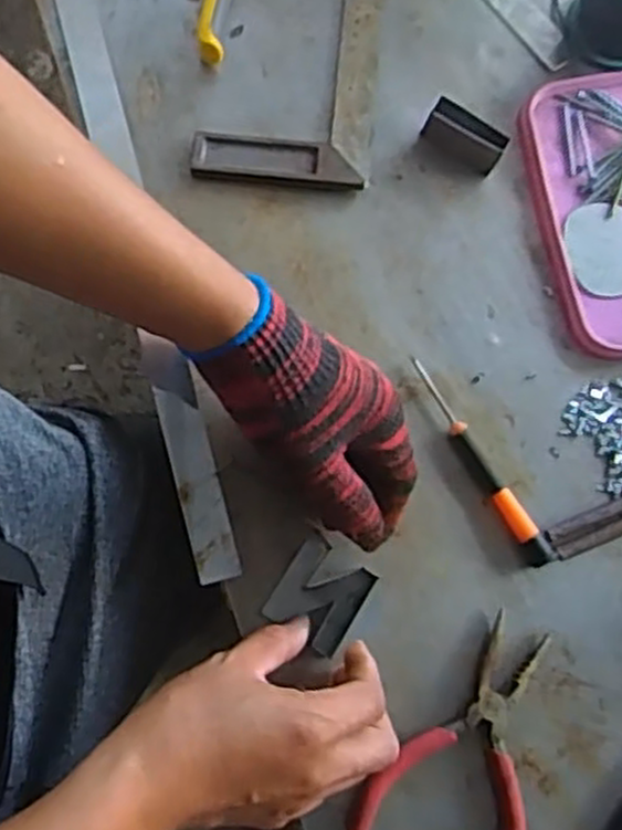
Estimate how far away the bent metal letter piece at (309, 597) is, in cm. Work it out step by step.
Edges: (324, 538), (268, 622)
Real span across the line of sight ≈ 5.8 cm
Apparent span = √((324 - 268)² + (622 - 538)²) = 101 px
Focal length ≈ 850 px
Distance from the camera = focal length · real span / apparent span = 850 · 5.8 / 101 = 48.8 cm
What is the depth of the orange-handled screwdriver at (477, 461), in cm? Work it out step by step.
Edges: (414, 357), (545, 565)
Real span across the line of sight ≈ 14.7 cm
Apparent span = √((545 - 414)² + (565 - 357)²) = 246 px
Distance from the camera = focal length · real span / apparent span = 850 · 14.7 / 246 = 50.8 cm
